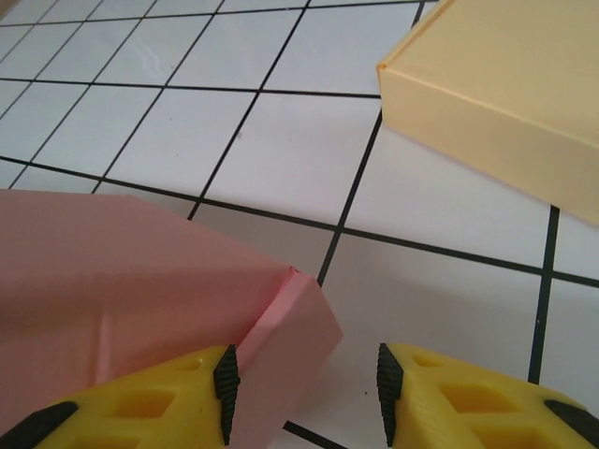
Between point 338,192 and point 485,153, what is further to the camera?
point 338,192

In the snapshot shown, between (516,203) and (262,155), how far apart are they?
6.02 inches

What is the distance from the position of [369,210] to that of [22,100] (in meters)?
0.403

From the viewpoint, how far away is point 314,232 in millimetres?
209

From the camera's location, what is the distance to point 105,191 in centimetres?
28.0

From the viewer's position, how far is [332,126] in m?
0.243

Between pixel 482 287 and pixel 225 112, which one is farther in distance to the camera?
pixel 225 112

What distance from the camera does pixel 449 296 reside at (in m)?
0.171

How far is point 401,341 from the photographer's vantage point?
16.8 cm

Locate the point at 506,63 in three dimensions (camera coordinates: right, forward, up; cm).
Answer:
(9.7, 17.2, 7.8)

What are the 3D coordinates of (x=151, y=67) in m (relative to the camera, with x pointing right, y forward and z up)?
(-0.140, 0.346, 0.152)

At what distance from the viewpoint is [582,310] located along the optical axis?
0.502 feet

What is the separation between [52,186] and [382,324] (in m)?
0.287

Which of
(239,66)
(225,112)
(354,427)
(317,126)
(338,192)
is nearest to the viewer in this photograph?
(354,427)

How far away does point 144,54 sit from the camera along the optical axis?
36.2cm

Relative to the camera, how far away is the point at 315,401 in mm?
167

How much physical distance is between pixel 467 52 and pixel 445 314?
129 millimetres

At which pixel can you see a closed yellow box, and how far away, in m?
(495, 94), 0.165 m
